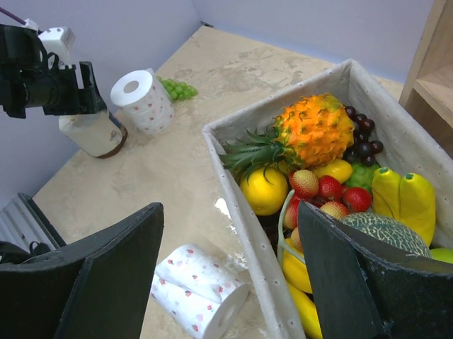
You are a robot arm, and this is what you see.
Input: If the photo were flipped upside down, which of the pineapple or the cream-wrapped paper towel roll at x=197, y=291 would end up nearer the top edge?
Output: the cream-wrapped paper towel roll
Input: To bring the cream-wrapped paper towel roll horizontally closer to the pineapple, is moving it leftward in the image the wrong way?
Output: yes
Input: If I drag the cream-wrapped paper towel roll straight toward the pineapple, which way does it move in the image, left or right?
Output: right
